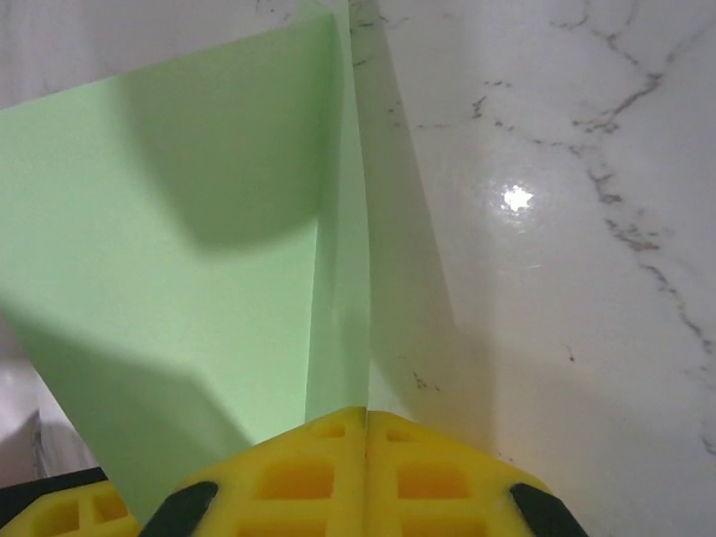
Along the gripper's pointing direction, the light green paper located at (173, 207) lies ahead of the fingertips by 0.034 m.
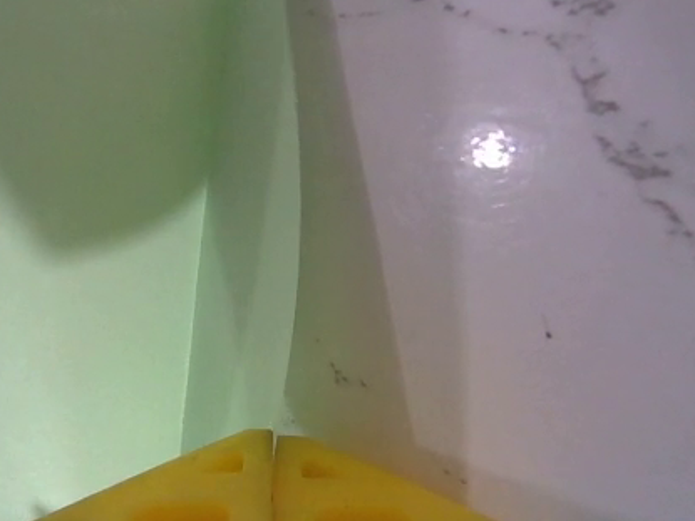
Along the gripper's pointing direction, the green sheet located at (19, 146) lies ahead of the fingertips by 0.020 m.
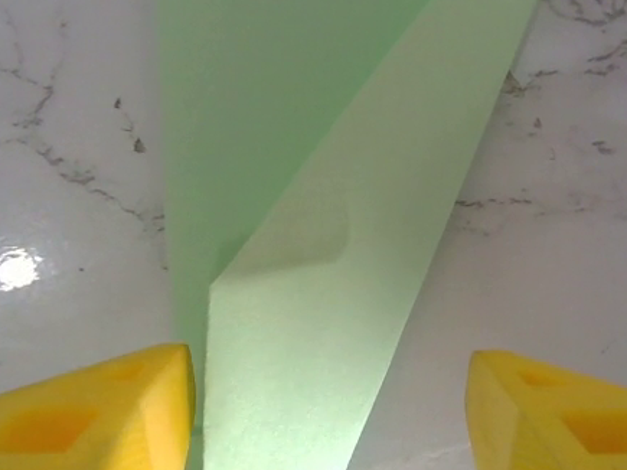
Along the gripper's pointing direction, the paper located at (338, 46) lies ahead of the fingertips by 0.050 m.
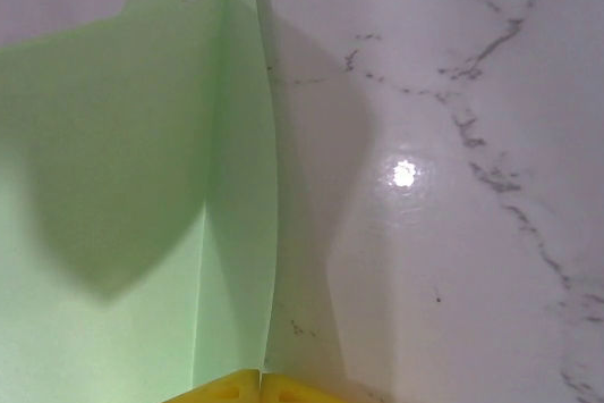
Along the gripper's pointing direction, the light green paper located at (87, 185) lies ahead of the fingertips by 0.017 m.
